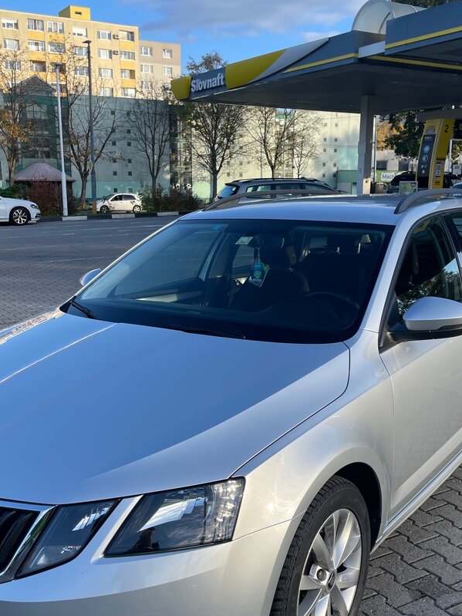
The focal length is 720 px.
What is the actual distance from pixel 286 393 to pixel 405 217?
4.66ft

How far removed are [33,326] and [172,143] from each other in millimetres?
58772

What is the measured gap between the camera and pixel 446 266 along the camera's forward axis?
3.75m

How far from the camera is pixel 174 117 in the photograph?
5844cm

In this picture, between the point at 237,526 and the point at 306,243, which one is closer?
the point at 237,526

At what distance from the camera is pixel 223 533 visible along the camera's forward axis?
2100 millimetres

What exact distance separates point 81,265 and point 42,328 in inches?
468

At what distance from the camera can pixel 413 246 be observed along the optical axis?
11.4 ft

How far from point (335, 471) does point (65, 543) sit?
3.10 feet

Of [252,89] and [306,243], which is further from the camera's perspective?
[252,89]

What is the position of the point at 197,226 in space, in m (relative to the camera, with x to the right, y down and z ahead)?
(-0.19, -0.47, 4.13)

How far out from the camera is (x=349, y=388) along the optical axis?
265 cm

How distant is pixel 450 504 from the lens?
13.3 ft

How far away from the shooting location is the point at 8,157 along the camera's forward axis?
52180 mm

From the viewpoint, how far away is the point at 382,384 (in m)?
2.82

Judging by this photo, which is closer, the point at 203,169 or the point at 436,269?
the point at 436,269

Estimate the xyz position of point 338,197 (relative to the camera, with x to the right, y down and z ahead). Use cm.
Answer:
(62, -64, 420)

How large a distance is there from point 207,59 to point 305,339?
5534 cm

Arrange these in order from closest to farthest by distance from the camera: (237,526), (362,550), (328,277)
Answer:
(237,526) < (362,550) < (328,277)

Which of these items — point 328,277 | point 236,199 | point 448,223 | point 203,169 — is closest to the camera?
point 328,277

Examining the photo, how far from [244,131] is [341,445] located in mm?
58712

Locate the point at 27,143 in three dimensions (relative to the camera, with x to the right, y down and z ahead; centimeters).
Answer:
(-1543, -1248, 5485)

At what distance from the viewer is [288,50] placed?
19.4 metres
